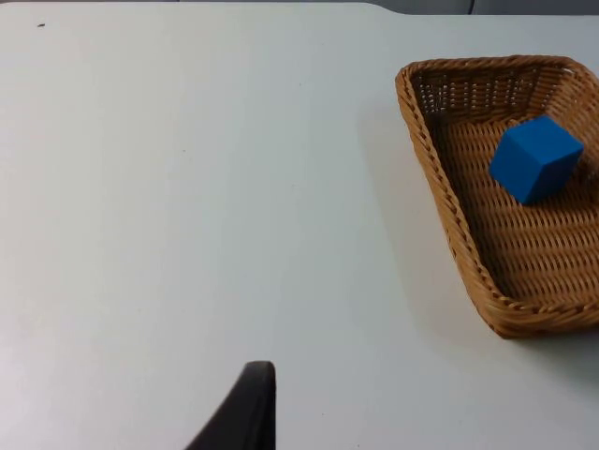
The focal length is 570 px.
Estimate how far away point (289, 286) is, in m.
0.472
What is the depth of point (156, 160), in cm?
55.9
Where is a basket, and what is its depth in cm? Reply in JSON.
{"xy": [439, 187], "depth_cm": 46.5}
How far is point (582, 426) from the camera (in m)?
0.407
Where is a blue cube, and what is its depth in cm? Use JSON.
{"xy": [535, 157], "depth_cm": 48.8}
